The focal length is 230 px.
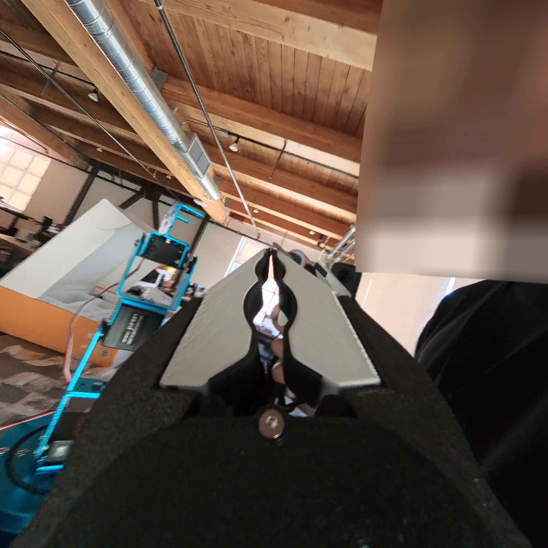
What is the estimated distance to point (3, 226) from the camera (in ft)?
15.884

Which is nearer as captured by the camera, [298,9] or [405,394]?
[405,394]

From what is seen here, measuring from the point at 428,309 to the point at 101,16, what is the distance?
13.344ft

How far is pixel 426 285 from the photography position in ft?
9.501

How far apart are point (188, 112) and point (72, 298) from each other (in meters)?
3.280

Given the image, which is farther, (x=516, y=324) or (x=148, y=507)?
(x=516, y=324)

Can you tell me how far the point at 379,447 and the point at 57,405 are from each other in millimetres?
511

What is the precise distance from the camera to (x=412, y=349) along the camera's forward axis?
2639 millimetres

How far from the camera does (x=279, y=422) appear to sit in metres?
0.053

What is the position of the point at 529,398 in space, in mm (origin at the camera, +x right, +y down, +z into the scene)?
(203, 98, 183)

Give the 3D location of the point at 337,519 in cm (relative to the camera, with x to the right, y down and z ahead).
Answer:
(1.1, 4.1, 3.9)

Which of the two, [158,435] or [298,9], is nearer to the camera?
[158,435]

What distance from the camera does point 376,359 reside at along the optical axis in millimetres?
70

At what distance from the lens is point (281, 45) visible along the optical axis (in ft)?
6.733

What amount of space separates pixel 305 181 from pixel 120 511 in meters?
4.267

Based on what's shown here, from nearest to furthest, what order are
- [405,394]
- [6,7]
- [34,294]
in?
[405,394]
[34,294]
[6,7]

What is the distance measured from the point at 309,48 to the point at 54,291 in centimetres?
217.9

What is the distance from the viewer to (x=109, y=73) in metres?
2.444

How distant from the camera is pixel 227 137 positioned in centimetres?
372.7

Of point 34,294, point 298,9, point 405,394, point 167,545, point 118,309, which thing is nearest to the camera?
point 167,545

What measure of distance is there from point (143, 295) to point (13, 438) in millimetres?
620

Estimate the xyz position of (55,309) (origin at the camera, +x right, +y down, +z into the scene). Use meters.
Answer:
(-0.469, 0.075, 0.503)

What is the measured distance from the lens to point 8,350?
433 millimetres
